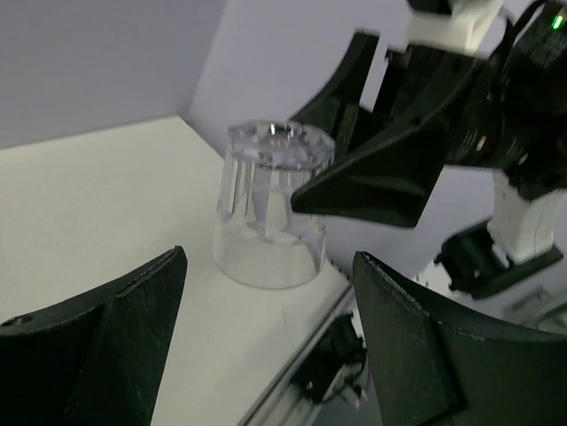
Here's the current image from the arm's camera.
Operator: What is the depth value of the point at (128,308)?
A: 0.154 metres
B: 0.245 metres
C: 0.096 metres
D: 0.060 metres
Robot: C
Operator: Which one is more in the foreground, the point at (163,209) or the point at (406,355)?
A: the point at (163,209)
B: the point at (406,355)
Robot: B
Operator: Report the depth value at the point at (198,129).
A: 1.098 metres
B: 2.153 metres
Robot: A
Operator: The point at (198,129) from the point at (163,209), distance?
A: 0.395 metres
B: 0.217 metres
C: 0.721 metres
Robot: A
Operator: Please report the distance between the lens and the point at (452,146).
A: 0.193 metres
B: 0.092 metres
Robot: A
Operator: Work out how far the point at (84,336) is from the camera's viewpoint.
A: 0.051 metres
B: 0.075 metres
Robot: B
